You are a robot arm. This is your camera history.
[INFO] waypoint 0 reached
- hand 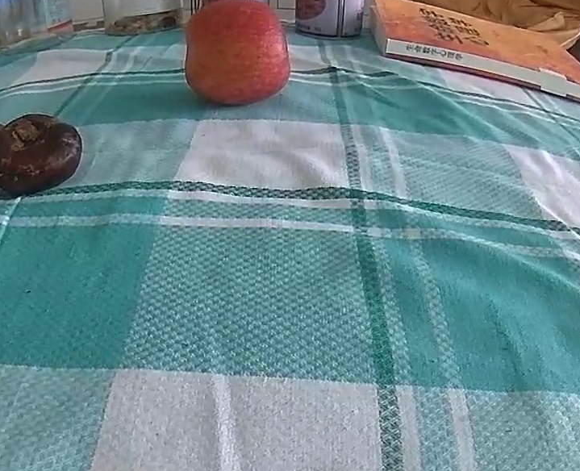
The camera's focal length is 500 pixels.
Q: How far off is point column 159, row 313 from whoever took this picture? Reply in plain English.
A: Maybe 0.155 meters.
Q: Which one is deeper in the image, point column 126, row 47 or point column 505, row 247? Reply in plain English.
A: point column 126, row 47
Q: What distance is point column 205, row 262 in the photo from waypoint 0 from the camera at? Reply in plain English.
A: About 0.176 meters.
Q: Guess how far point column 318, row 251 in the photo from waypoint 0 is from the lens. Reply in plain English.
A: Looks like 0.183 meters.
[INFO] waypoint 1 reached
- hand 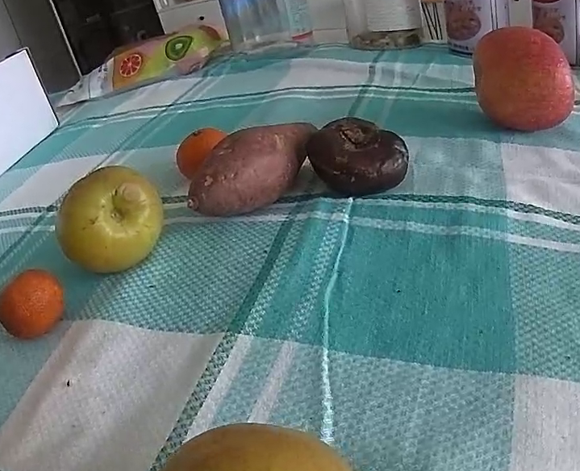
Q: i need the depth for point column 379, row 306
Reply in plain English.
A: Roughly 0.176 meters.
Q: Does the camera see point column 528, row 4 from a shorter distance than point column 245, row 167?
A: no
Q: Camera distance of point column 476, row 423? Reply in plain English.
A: Approximately 0.127 meters.
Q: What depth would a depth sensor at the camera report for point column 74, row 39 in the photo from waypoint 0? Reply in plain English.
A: Its depth is about 0.453 meters.
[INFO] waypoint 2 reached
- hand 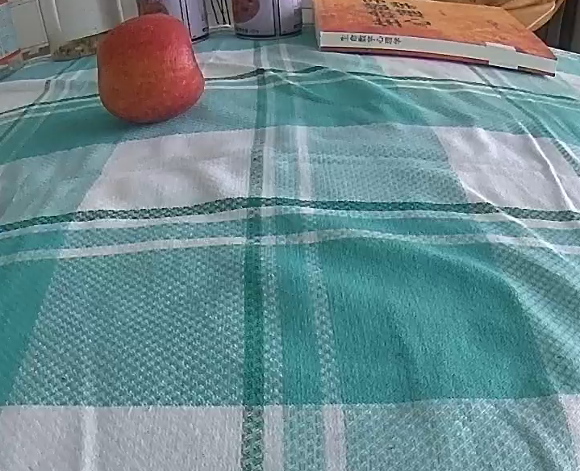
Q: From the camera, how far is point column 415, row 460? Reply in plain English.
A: It's 0.115 meters away.
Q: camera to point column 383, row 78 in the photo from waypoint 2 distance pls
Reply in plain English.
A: Depth: 0.338 meters.
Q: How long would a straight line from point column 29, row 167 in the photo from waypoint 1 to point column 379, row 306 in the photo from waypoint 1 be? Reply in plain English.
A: I get 0.364 meters.
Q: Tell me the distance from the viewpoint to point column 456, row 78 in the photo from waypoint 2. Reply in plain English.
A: Close to 0.348 meters.
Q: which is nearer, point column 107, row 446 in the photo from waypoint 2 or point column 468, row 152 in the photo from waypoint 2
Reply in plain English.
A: Point column 107, row 446 in the photo from waypoint 2, I think.
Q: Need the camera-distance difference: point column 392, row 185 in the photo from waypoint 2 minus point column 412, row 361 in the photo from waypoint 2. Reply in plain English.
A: 0.078 meters more distance.
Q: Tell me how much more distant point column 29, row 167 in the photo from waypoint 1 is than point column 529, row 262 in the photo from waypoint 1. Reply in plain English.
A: Around 0.225 meters, I think.
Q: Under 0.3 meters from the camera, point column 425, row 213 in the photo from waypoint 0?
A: yes
